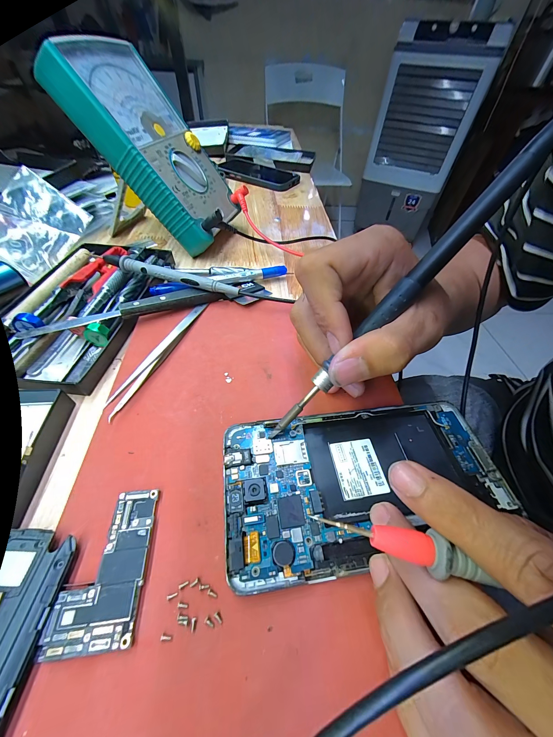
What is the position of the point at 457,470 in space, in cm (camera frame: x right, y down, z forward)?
(10.1, 5.7, 14.4)

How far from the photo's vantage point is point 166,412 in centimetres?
16.3

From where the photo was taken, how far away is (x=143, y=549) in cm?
11.5

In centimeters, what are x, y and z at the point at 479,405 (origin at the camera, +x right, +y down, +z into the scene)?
(25.4, 4.6, 32.3)

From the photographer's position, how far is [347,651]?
10.1 cm

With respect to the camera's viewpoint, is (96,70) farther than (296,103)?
No

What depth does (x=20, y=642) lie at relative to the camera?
0.094m

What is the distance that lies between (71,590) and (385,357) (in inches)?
6.56

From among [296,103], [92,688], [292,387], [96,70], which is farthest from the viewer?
[296,103]

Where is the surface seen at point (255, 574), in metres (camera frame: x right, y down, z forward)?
(-0.009, 0.088, 0.110)

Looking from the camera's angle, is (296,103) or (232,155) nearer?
(232,155)

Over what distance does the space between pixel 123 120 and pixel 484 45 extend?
191.2 cm

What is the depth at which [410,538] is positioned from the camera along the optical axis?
88mm

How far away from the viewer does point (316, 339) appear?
0.146 m

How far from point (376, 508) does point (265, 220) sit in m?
0.369

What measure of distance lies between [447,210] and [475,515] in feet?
7.192

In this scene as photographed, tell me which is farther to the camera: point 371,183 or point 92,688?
point 371,183

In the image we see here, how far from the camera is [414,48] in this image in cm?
122.5

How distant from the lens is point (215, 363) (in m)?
0.189

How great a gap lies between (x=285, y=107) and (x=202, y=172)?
6.203ft

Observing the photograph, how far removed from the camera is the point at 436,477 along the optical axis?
0.093 meters

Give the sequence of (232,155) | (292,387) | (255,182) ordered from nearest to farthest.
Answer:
(292,387)
(255,182)
(232,155)
